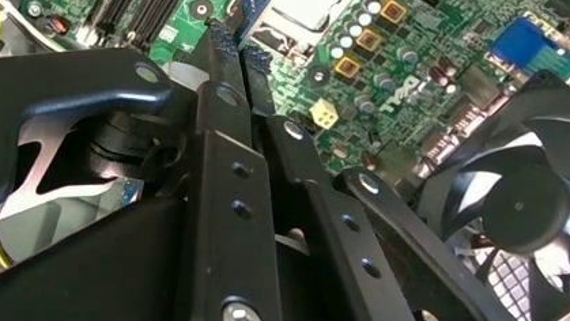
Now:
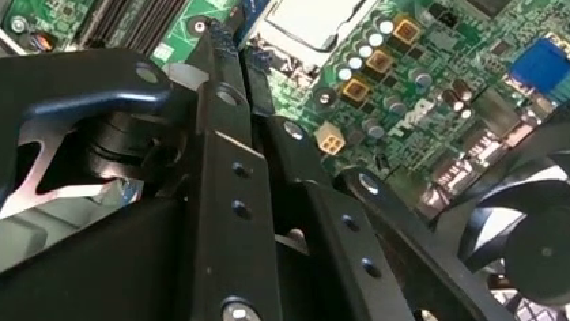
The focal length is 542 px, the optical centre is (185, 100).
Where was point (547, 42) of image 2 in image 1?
[525, 21]
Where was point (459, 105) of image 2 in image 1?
[444, 81]
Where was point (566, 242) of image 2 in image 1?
[536, 196]
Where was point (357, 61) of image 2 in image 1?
[348, 40]
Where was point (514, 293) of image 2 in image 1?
[492, 249]
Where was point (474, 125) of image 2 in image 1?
[459, 101]
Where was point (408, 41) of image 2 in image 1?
[395, 21]
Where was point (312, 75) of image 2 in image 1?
[306, 54]
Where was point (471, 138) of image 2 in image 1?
[457, 112]
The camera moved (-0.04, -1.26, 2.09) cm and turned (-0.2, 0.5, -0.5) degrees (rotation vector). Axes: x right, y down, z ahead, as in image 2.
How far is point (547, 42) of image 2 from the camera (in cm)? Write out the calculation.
In image 1: (525, 21)
Lens distortion: too large to triangulate
Estimated depth ~ 25.2 cm
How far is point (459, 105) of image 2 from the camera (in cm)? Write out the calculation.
In image 1: (444, 81)
Lens distortion: small
With the camera's turn undone = (444, 81) rotated by (0.2, -0.5, 0.5) degrees = (438, 81)
Disparity in y = 81 - 105 = -24 px
Pixels from centre = 81 - 100 = -19 px
Depth = (focal length * move down - pixels from centre * move ahead) / disparity = (542 * (-1.26) - (-19) * 2.09) / (-24) = (-682.92 - (-39.71)) / (-24) = -643.21 / (-24) = 26.8 cm
